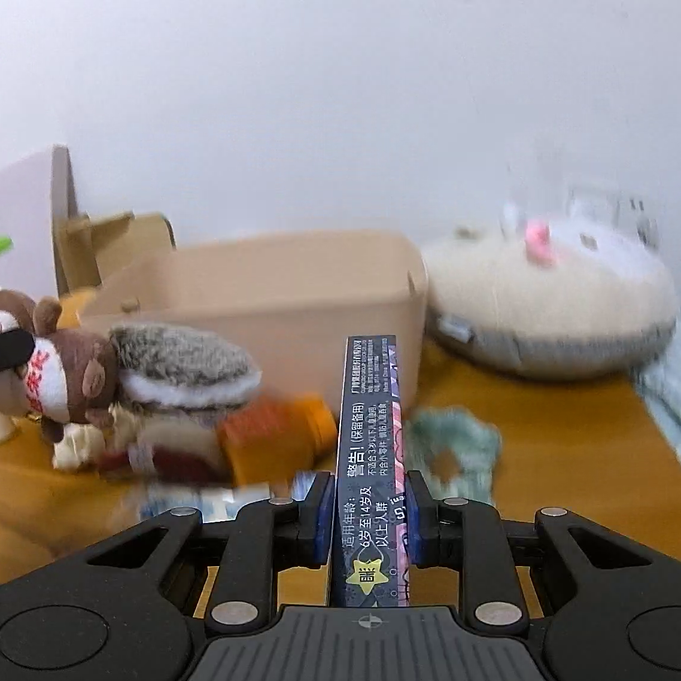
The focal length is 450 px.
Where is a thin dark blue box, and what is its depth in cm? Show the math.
Pixel: (368, 440)
Edge pixels: (336, 471), (404, 471)
Apparent span = 404 - 336 = 68 px
True span ≈ 1.9 cm
Distance from the camera = focal length · true span / apparent span = 450 · 1.9 / 68 = 12.6 cm
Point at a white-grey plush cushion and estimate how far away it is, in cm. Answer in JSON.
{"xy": [545, 314], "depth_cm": 34.6}
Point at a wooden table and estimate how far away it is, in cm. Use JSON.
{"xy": [12, 529], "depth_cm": 25.8}
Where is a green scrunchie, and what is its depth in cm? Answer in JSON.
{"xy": [452, 446], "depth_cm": 28.7}
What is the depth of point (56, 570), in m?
0.06
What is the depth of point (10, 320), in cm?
17.0
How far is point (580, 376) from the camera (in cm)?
38.4
